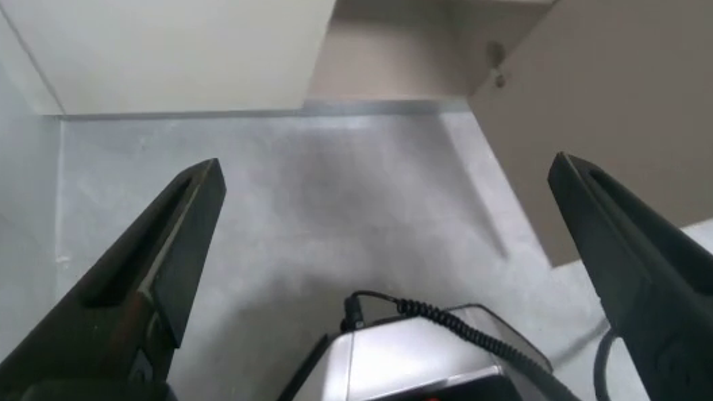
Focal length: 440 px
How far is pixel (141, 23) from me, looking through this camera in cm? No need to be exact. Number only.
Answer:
54
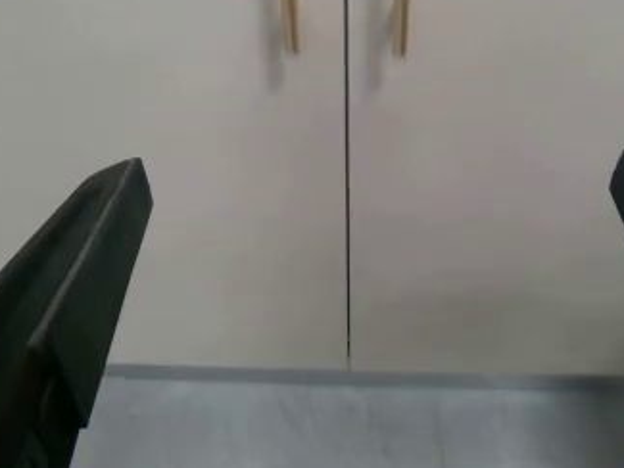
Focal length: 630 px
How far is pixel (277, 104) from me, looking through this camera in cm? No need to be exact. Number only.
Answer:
51
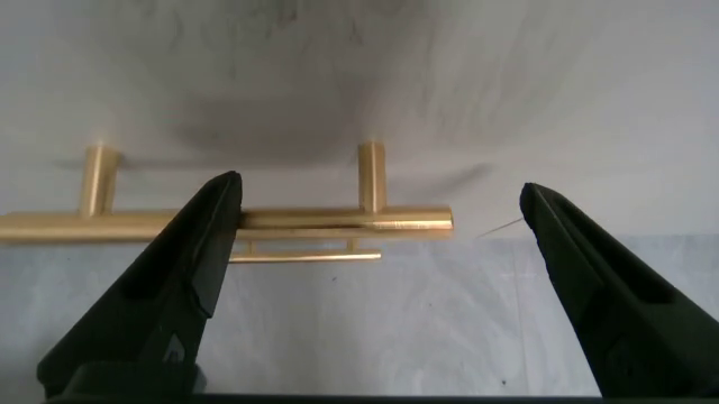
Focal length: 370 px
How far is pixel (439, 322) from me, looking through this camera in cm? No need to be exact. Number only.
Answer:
51
